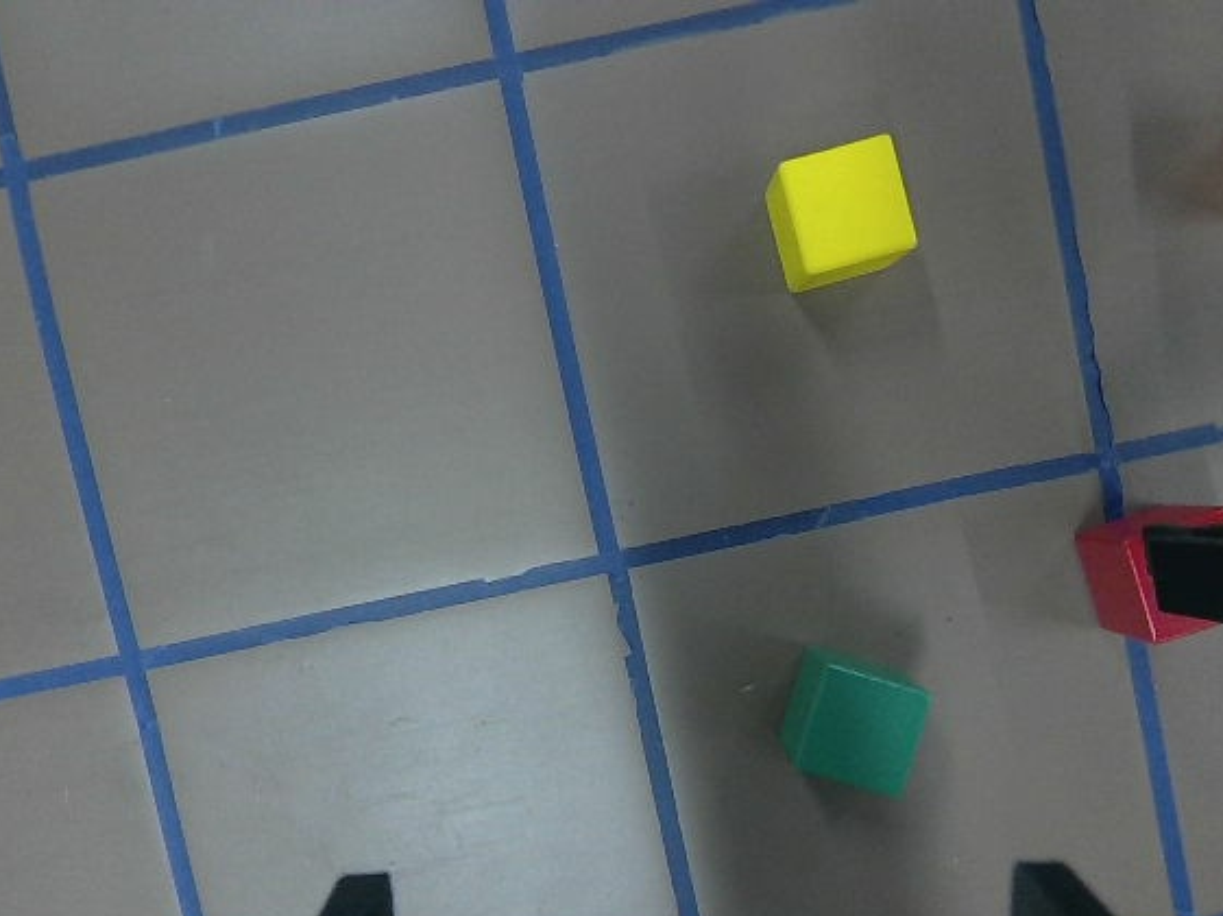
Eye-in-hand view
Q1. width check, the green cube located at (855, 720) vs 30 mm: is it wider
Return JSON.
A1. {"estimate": true}

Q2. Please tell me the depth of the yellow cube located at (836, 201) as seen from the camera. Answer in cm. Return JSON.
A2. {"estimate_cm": 43.0}

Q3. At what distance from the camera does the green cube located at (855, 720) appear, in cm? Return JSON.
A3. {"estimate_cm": 44.2}

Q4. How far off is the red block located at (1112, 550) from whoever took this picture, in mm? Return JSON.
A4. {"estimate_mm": 453}

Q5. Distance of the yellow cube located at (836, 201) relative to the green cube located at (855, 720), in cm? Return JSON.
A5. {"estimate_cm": 22.4}

